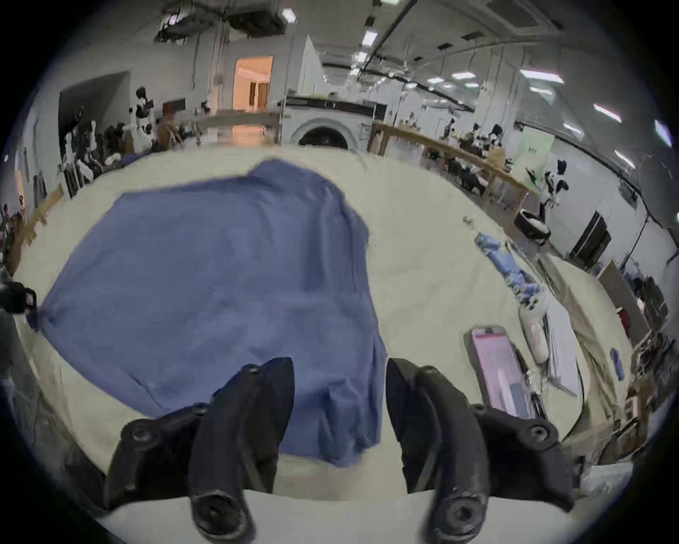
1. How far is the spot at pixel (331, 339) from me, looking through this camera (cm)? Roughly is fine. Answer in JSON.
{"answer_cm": 19}
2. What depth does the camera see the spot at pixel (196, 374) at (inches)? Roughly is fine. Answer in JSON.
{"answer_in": 6}
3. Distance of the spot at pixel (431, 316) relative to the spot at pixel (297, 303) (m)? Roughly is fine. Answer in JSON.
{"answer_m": 0.17}
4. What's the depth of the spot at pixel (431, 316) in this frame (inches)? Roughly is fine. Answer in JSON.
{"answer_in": 9}
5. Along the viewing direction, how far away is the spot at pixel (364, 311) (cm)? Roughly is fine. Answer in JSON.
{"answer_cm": 22}
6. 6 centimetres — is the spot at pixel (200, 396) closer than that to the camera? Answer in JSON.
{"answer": false}
